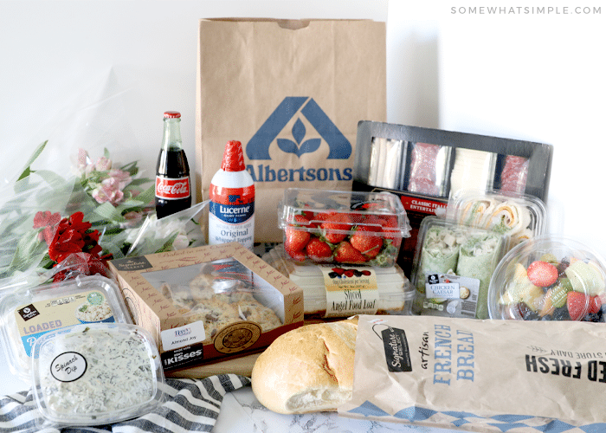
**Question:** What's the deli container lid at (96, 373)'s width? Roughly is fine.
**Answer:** Maybe 15 centimeters.

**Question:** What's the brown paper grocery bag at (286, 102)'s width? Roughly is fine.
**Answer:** Maybe 31 centimeters.

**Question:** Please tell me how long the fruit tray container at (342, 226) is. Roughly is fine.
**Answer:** Estimated 19 centimeters.

